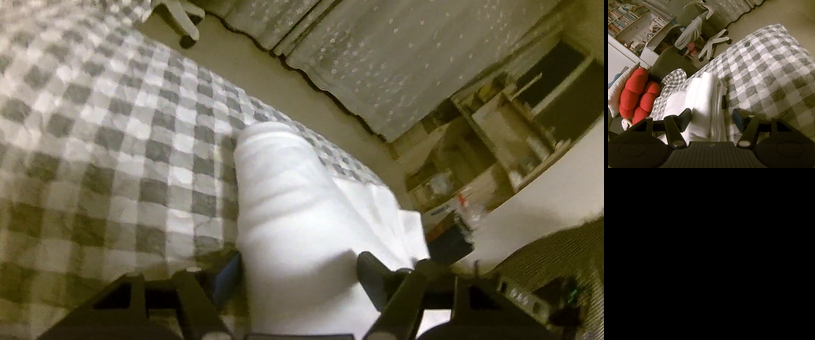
which is nearer, the stacked folds at [704, 98] or the white office chair at [691, 32]
Answer:
The stacked folds
Depth of the red cushion at [635, 95] minus depth of the spot at pixel [670, 122]? Measure in centimeters.
Answer:
45.8 cm
Depth of the spot at pixel [748, 72] from the viewer? Measure in centimeters.
Answer:
18.6 cm
